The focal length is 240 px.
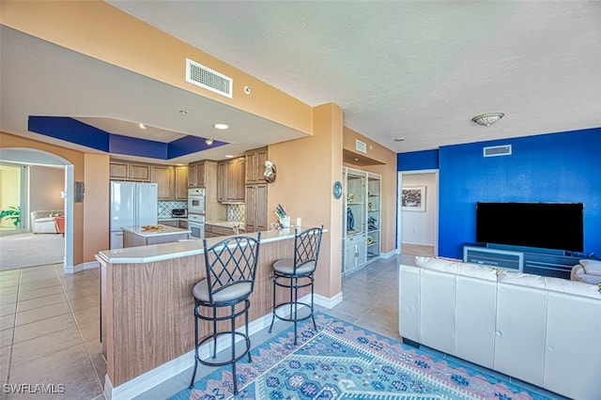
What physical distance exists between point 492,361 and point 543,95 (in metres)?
3.00

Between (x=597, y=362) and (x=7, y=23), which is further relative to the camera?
(x=597, y=362)

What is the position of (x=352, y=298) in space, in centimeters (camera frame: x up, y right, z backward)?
(-145, 77, -355)

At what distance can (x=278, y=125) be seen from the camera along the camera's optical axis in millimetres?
2900

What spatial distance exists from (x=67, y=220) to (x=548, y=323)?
692cm

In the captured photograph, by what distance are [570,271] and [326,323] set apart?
169 inches

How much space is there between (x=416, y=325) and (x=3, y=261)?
26.1ft

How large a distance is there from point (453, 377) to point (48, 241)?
10.4 m

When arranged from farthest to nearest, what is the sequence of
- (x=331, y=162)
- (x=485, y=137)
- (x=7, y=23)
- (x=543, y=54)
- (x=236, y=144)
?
1. (x=485, y=137)
2. (x=236, y=144)
3. (x=331, y=162)
4. (x=543, y=54)
5. (x=7, y=23)

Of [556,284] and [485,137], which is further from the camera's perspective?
[485,137]

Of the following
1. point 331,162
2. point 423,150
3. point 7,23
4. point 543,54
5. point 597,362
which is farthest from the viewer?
point 423,150

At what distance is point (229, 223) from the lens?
5.45 metres

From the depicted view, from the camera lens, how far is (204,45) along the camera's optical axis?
1.98m

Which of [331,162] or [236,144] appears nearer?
[331,162]

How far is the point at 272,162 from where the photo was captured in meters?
3.90

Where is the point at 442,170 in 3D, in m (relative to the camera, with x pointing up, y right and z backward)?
(0.67, 3.24, -5.49)

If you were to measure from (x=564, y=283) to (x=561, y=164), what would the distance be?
395 cm

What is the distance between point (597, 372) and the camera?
61.7 inches

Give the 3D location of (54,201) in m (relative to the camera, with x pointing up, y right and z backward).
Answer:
(-0.06, -9.72, -9.54)

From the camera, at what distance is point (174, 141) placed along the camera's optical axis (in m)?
5.53

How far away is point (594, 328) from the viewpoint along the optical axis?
1.57 m

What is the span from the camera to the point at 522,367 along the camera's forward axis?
71.2 inches

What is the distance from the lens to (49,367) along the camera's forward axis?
202 centimetres
